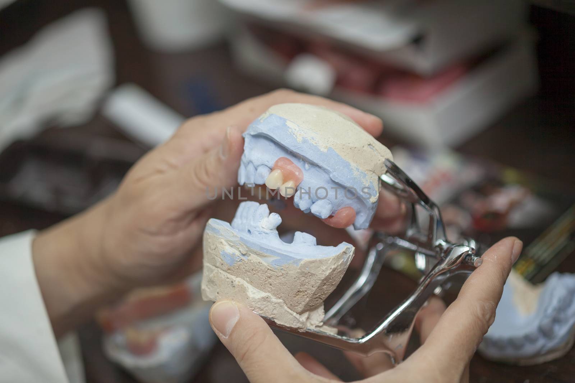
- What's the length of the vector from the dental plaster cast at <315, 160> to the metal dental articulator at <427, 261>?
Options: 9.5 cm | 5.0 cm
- 9.5 cm
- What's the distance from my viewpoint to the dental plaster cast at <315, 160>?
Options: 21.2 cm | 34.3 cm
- 34.3 cm
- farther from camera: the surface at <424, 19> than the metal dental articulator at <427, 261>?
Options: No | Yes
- Yes
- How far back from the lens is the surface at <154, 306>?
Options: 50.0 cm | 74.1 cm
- 50.0 cm
